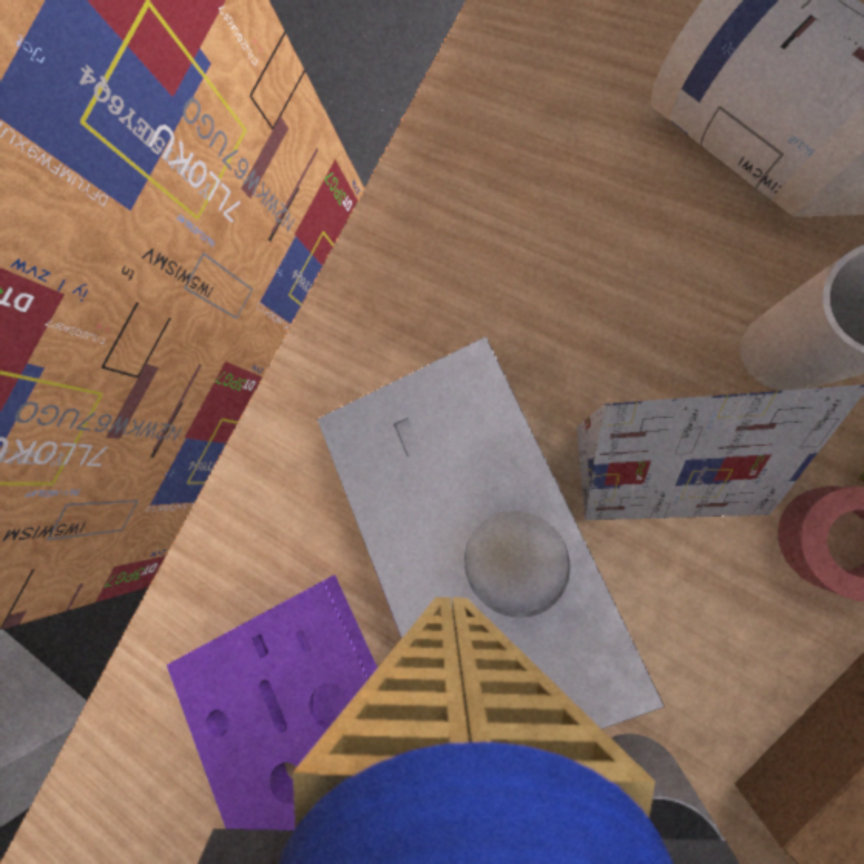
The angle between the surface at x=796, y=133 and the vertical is 31°.
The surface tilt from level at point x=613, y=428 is 55°.
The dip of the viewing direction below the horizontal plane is 78°.
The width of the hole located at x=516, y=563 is 5.2 cm.
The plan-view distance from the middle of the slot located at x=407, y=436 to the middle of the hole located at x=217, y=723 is 20.3 cm.
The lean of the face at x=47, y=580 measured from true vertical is 0°.
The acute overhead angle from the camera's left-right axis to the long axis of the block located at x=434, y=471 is 66°.
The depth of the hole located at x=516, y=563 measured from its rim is 0.9 cm.
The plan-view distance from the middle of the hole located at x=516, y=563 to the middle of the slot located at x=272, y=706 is 16.4 cm.
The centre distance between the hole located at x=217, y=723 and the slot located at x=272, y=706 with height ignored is 3.7 cm.
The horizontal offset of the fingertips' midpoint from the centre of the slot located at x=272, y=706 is 14.5 cm.
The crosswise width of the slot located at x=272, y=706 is 0.7 cm.
